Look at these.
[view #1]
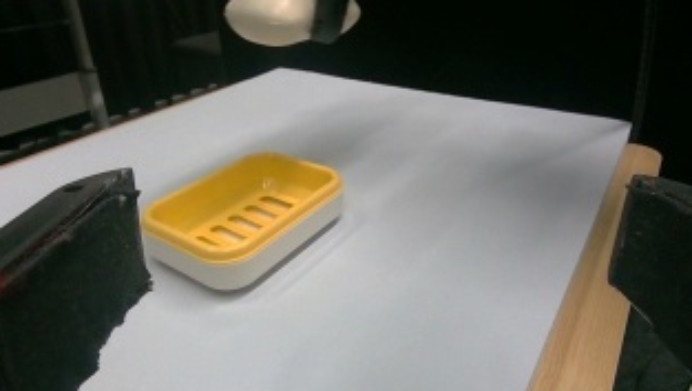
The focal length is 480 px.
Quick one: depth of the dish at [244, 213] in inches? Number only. 14.6
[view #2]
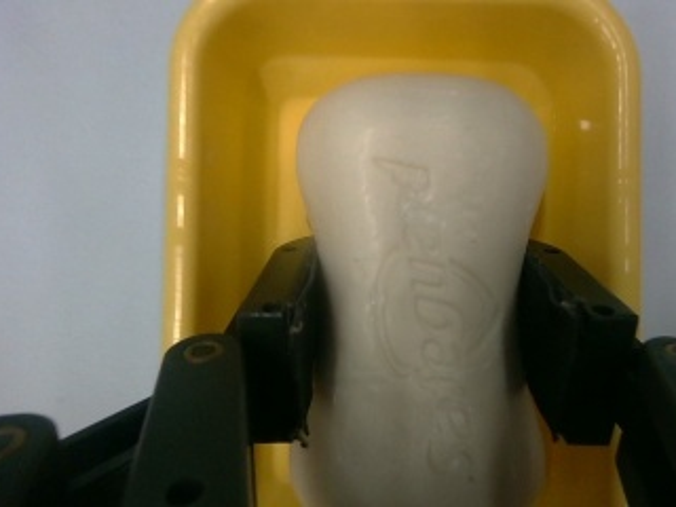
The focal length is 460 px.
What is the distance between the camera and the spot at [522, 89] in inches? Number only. 4.2
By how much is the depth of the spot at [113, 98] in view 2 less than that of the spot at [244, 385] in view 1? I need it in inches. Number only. 4.4
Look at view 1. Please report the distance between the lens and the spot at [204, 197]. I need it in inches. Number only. 14.1
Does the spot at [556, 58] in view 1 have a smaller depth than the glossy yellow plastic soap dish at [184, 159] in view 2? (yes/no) No
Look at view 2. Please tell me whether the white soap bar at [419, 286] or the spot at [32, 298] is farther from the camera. spot at [32, 298]
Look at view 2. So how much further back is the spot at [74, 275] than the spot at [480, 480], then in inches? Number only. 2.4
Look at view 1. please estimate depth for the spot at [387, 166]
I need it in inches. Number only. 18.0
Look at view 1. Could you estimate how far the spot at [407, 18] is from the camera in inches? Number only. 37.2
